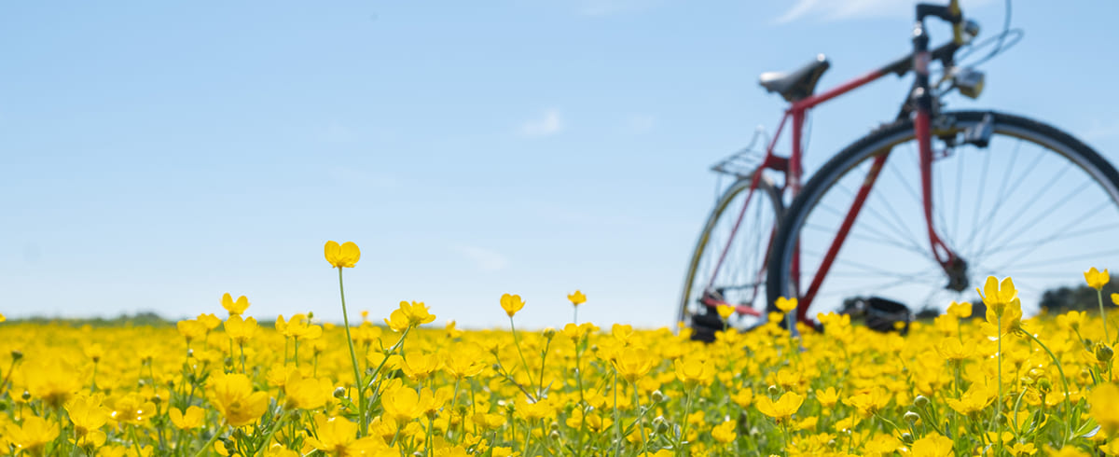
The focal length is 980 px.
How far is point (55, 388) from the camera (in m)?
0.750
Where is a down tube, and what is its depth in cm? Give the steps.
Pixel: (841, 235)
Edges: (799, 318), (884, 152)
Size in pixels = sqrt((884 - 799)^2 + (318 - 152)^2) = 186 px
True size ≈ 40.4 cm
Depth = focal length * true size / size in pixels = 980 * 40.4 / 186 = 212.9 cm
